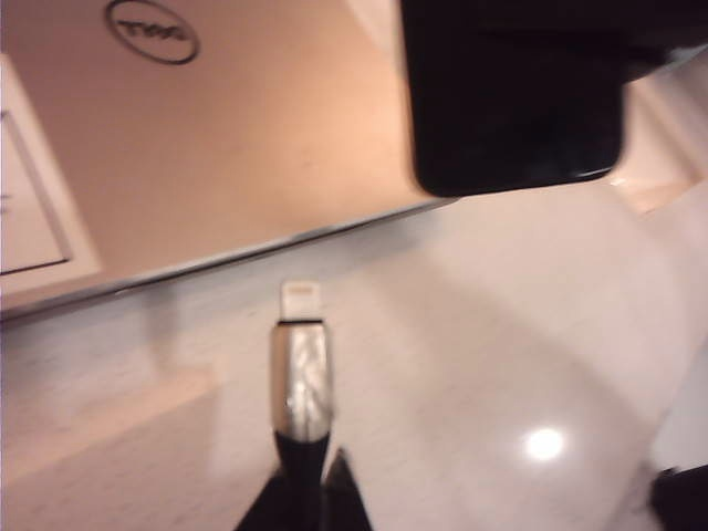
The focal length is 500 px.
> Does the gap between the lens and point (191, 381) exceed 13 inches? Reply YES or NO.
NO
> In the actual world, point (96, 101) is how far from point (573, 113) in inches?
6.9
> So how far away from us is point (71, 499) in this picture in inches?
5.6
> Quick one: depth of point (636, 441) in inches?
12.9
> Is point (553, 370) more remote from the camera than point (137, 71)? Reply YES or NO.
YES
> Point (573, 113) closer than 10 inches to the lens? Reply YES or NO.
YES
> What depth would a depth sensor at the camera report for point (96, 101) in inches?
7.4
